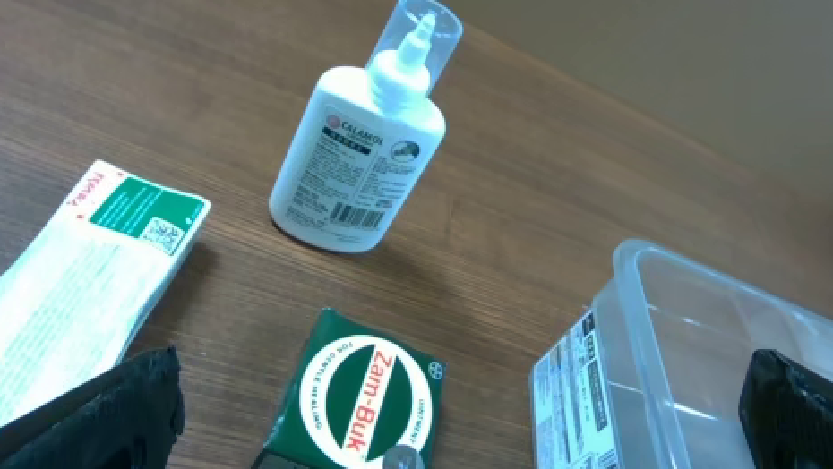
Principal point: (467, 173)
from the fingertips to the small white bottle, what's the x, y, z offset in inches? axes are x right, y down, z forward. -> -1.7, -2.0, 6.5
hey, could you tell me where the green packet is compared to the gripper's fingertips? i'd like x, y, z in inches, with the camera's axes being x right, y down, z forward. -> -1.6, 2.1, 5.4
